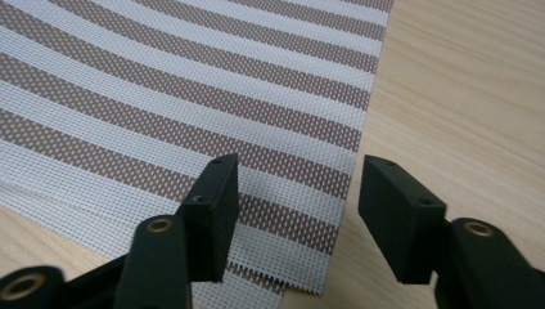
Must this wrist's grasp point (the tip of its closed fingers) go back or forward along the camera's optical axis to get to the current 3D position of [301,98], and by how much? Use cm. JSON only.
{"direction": "forward", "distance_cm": 2.3}

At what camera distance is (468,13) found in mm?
162

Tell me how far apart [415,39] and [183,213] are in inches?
6.08

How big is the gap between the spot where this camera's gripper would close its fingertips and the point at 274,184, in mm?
12

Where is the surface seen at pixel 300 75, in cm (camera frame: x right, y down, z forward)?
(1.4, -4.0, 14.1)

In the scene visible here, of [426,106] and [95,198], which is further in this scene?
[426,106]

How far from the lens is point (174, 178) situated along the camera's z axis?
4.67 inches

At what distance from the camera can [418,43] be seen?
0.152 m

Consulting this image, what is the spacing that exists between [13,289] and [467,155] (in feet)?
0.514

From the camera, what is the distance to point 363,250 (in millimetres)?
110

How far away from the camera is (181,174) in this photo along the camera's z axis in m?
0.119

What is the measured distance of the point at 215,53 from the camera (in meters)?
0.145

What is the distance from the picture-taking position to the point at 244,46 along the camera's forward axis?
14.7 centimetres

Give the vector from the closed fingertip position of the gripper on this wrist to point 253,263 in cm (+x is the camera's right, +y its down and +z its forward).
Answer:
(-1.6, 3.5, -0.6)

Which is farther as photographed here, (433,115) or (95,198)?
(433,115)

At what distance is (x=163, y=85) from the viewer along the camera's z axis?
137 mm

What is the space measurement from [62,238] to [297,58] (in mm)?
131

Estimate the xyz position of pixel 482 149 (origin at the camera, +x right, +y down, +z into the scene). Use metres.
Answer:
(0.098, -0.002, 0.128)

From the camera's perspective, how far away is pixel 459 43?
15.3 cm

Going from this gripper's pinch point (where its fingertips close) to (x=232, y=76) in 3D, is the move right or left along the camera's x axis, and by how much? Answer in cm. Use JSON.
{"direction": "left", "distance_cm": 2.9}

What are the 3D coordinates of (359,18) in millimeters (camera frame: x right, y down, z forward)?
(49, -77, 157)

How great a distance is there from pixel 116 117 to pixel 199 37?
0.060 metres

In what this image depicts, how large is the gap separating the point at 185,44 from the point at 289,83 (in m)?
0.059

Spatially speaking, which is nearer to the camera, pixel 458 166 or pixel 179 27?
pixel 458 166

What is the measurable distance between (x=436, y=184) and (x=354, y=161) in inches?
1.45
